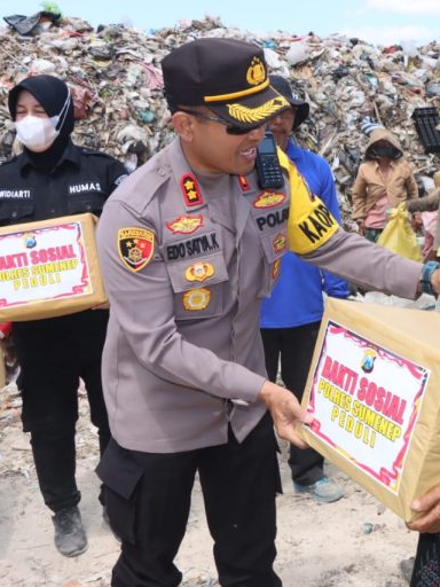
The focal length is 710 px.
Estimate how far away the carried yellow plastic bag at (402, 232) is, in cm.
452.3
